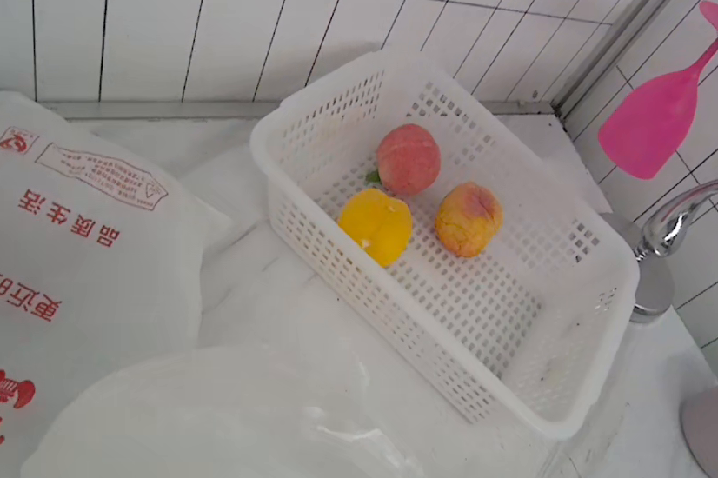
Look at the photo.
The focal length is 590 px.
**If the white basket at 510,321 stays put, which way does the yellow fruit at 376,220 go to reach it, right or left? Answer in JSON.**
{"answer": "right"}

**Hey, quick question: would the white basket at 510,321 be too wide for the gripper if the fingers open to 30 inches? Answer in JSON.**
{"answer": false}

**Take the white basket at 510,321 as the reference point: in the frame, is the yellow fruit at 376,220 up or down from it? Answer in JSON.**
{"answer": "up"}

